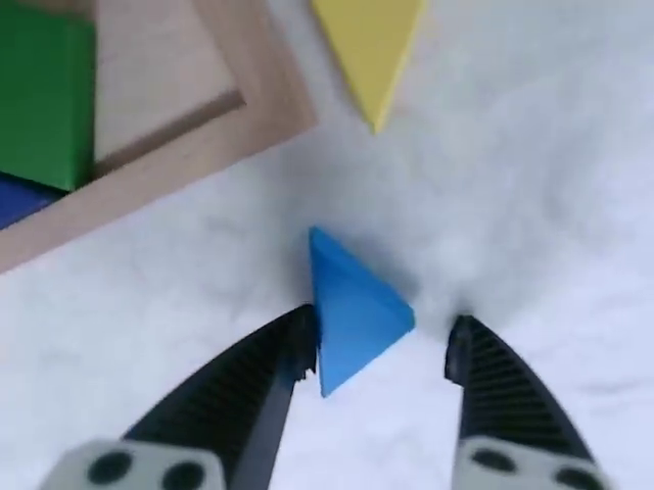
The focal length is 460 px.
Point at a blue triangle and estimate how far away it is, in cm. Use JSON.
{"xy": [354, 306], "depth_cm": 11.1}
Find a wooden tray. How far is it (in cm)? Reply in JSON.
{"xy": [261, 97], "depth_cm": 8.9}
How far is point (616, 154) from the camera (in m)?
0.09
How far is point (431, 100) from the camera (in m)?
0.09
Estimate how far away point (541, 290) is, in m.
0.11
